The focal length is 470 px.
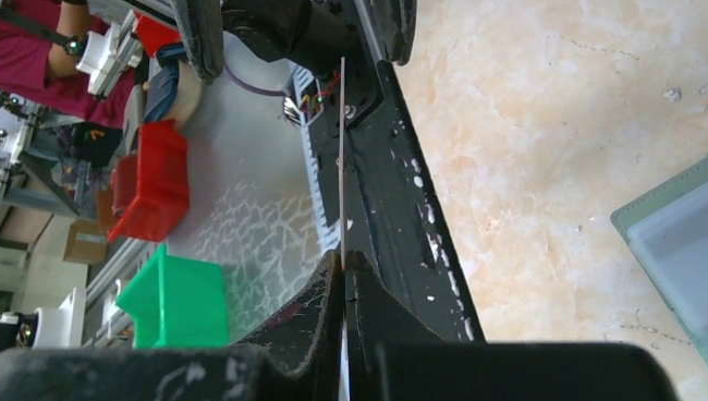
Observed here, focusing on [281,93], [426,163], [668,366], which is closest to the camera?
[668,366]

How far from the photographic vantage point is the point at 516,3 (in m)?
0.354

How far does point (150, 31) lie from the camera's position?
2.807 feet

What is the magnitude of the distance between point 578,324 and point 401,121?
0.737 feet

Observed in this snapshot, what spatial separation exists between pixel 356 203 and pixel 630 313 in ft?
0.780

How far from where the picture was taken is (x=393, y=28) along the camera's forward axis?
0.312 feet

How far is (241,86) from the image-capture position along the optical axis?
675 millimetres

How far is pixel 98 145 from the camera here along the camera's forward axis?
3.058 metres

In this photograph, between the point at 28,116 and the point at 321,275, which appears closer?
the point at 321,275

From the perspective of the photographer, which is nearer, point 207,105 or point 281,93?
point 281,93

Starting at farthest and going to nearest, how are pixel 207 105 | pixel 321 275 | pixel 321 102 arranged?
1. pixel 207 105
2. pixel 321 102
3. pixel 321 275

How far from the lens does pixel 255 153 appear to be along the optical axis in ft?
1.962

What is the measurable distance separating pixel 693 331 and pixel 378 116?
0.297 m

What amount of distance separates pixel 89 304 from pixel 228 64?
578 mm

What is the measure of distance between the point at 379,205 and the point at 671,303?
0.231 meters

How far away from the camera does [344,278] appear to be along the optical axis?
116mm

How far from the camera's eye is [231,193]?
61.9 centimetres

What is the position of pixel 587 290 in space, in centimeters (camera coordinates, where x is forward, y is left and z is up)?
(26.8, -13.4, -5.2)

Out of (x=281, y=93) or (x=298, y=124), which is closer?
(x=298, y=124)

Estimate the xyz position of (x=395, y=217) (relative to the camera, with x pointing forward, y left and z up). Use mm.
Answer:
(394, -35, -14)

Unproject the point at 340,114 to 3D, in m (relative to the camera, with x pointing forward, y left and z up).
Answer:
(0.469, 0.013, 0.085)

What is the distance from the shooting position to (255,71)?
2.148ft

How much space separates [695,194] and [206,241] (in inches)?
21.77
